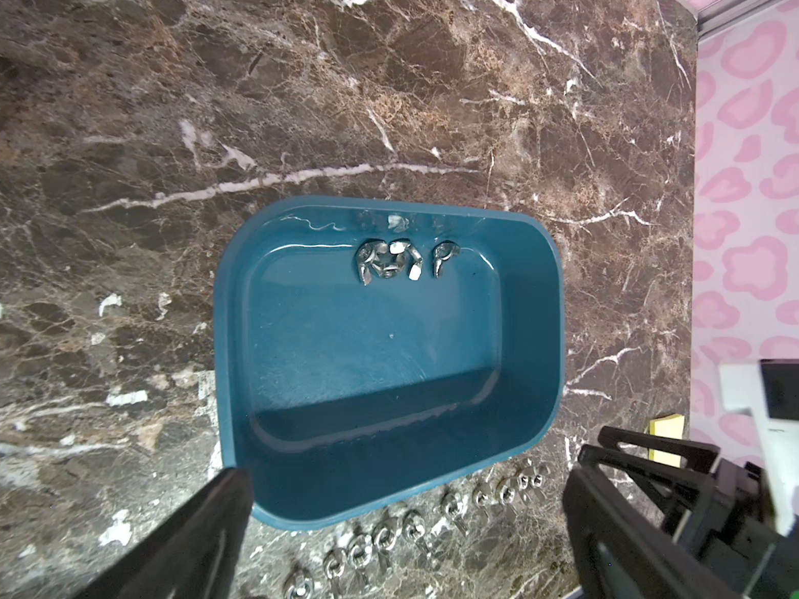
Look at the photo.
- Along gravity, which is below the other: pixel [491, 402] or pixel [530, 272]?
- Pixel [491, 402]
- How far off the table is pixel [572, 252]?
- 0.0 inches
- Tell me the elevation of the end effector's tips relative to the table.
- 6.3 inches
